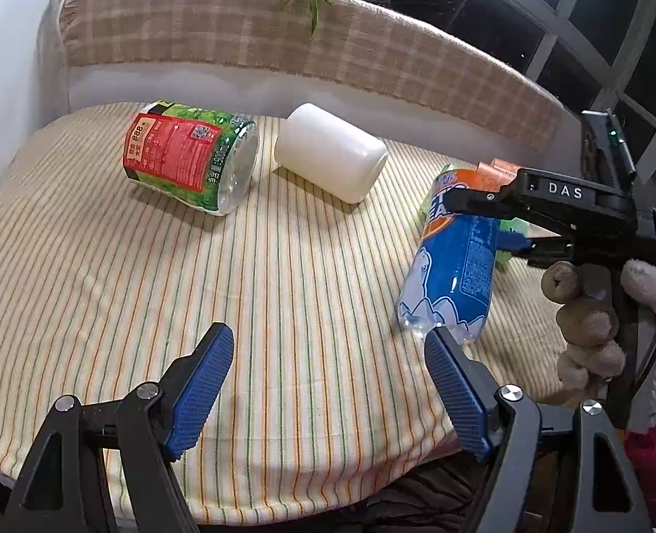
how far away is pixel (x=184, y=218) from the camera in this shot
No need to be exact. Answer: Around 230 mm.
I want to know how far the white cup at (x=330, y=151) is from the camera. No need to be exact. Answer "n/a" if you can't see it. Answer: Around 259 mm.
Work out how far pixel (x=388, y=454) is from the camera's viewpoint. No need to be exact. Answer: Around 164 mm.
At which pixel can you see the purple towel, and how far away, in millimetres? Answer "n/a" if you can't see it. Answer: n/a
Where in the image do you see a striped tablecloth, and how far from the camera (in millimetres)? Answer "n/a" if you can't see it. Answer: (x=123, y=293), 175 mm
